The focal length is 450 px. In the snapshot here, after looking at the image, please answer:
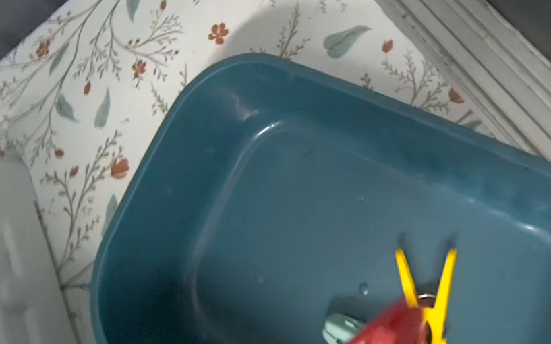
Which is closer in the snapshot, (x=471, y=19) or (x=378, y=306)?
(x=378, y=306)

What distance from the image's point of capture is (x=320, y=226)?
0.27m

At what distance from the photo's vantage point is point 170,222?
0.28 meters

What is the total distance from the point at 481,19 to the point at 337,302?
0.618 feet

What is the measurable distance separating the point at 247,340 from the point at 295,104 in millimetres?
129

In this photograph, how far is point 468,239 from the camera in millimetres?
229

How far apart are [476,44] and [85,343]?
12.25 inches

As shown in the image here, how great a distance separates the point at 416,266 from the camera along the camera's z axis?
0.24m

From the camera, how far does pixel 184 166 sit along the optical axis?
27.2 cm

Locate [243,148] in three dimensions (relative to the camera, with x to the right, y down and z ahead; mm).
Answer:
(-19, -15, 295)

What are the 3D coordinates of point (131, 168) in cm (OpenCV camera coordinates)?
(-9.8, -0.4, 33.4)

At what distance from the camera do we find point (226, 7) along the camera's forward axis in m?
0.33

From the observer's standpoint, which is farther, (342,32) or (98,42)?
(98,42)

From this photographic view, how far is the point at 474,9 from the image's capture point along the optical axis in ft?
0.91

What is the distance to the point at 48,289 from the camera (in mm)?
331

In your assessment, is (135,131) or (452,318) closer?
(452,318)

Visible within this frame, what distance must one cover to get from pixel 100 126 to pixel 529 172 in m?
0.30

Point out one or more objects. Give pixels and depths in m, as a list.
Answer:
- blue bin (155,161): 0.257 m
- yellow clothespin (432,313): 0.225 m
